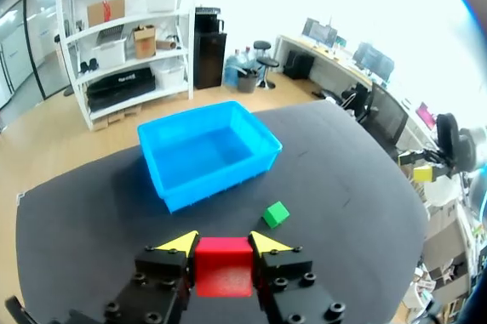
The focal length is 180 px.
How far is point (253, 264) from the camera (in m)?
0.09
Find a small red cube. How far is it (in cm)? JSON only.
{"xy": [224, 259], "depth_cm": 9.4}
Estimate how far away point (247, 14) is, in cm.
163.3
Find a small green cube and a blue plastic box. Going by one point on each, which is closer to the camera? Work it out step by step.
Small green cube: at (277, 213), depth ≈ 27.5 cm
Blue plastic box: at (203, 150), depth ≈ 38.0 cm
Depths: 27.5 < 38.0
Closer: small green cube
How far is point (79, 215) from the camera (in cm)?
25.5
